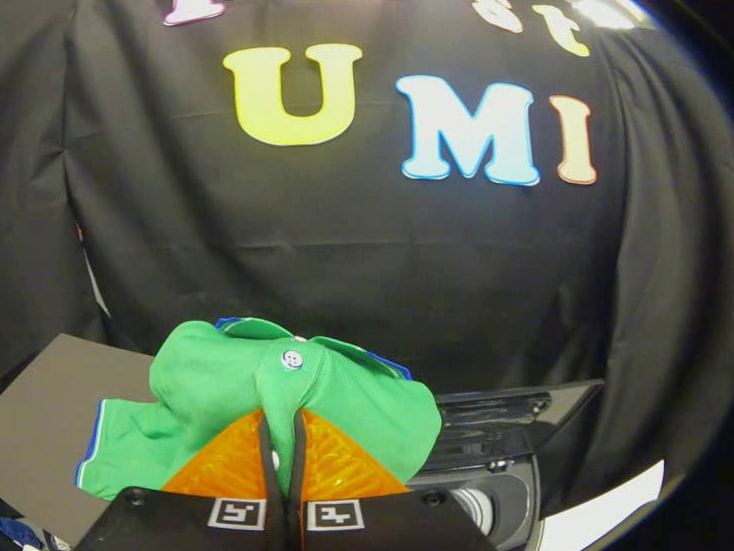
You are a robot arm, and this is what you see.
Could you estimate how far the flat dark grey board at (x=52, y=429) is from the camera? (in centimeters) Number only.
19
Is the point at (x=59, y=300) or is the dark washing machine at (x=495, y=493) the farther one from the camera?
point at (x=59, y=300)
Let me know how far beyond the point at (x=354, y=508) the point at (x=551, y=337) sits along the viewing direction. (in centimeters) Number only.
106
